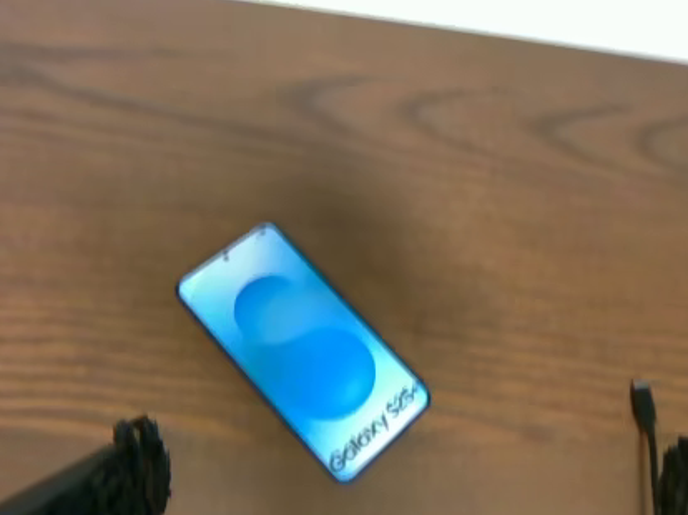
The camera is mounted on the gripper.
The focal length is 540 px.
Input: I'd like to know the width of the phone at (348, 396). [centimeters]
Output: About 7.2 cm.
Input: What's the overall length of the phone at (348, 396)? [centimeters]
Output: About 15.8 cm.
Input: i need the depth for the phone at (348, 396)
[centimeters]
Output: About 31.9 cm.
